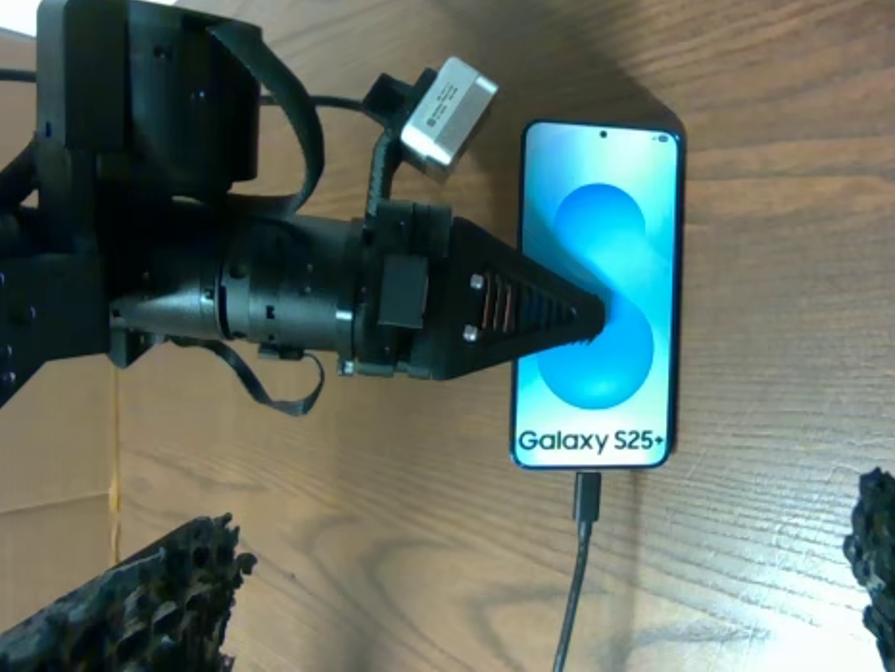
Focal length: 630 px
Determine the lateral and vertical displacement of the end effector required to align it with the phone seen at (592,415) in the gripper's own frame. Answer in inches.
right by 1.3 inches, down by 3.3 inches
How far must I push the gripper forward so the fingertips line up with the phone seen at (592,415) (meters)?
0.169 meters
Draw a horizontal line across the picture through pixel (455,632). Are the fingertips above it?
yes
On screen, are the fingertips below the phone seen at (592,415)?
yes
